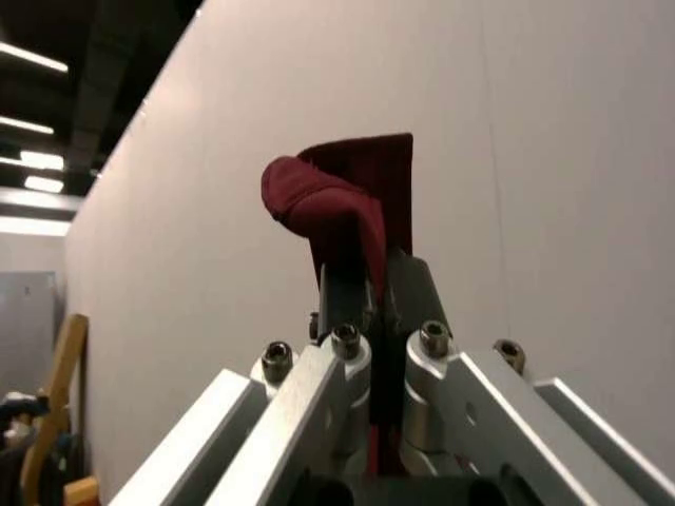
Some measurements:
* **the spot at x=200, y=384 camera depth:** 1438mm
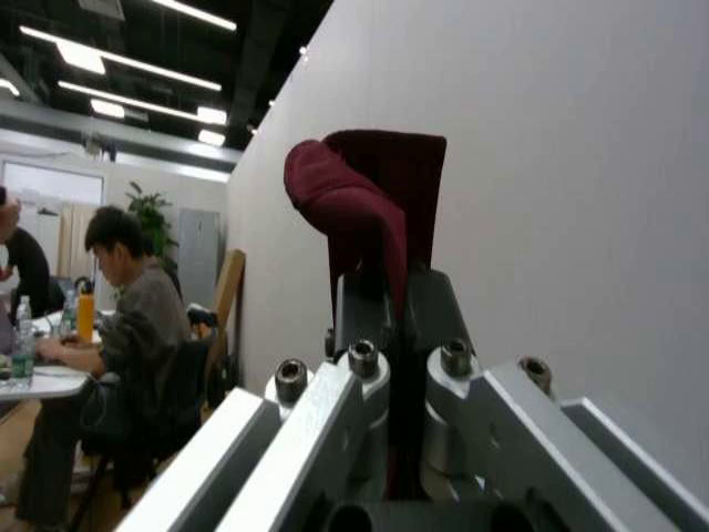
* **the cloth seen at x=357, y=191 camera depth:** 124mm
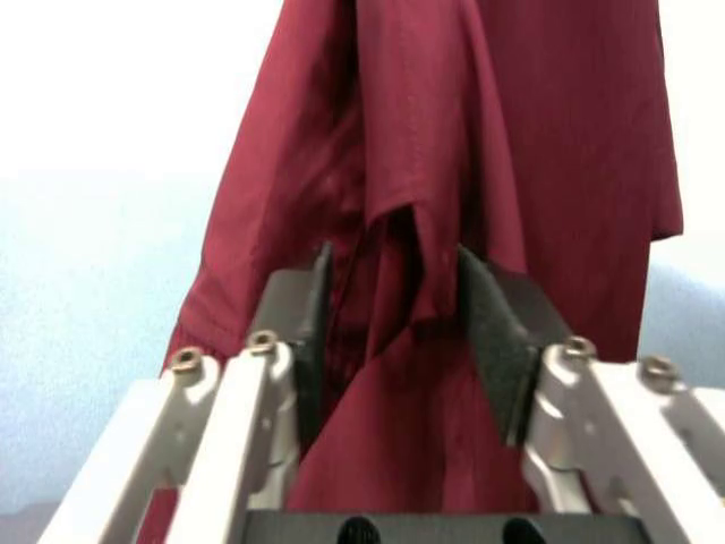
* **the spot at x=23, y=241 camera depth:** 461mm
